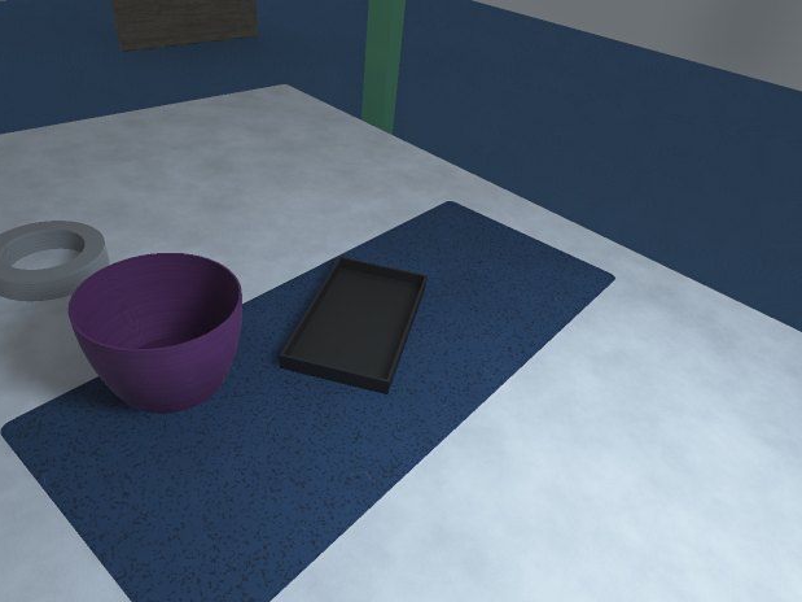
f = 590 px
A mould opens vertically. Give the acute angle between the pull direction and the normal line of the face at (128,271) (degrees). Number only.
87
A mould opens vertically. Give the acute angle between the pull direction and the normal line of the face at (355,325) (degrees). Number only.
0
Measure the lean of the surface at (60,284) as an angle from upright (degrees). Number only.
0
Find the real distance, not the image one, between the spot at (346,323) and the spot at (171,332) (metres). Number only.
0.161
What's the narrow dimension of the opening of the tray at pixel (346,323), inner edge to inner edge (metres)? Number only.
0.094
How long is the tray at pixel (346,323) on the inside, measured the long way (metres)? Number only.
0.165
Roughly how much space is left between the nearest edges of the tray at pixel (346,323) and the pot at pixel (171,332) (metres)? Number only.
0.038
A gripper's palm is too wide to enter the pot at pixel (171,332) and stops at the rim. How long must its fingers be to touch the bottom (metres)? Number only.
0.079
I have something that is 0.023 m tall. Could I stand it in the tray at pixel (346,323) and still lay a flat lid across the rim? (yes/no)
No.
